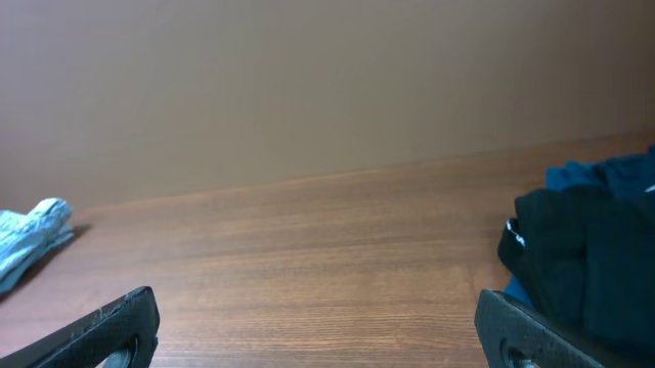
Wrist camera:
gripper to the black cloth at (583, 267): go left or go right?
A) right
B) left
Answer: A
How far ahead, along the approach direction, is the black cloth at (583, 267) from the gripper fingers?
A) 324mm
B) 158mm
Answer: B
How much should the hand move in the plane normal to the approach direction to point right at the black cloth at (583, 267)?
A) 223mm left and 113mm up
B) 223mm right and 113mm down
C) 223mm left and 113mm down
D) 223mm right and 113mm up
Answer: B
